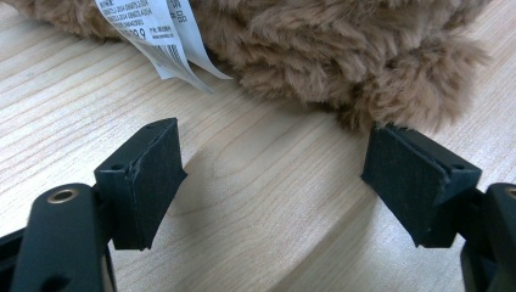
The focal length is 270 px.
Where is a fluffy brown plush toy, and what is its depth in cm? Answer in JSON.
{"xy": [341, 55], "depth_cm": 7.8}
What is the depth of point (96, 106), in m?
0.115
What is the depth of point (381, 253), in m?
0.093
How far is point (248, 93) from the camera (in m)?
0.119
